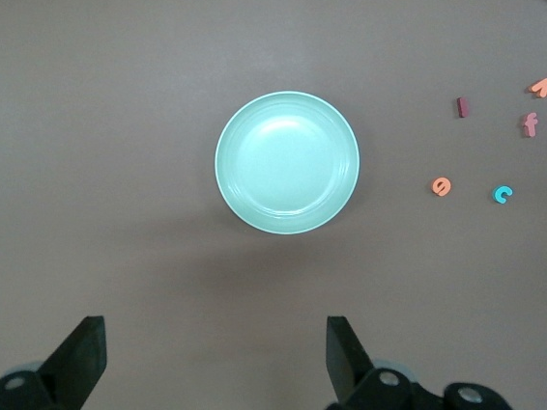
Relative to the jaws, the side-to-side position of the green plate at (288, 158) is 7.7 cm right.
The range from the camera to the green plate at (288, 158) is 53.1 cm.
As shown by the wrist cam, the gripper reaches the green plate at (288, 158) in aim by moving up.
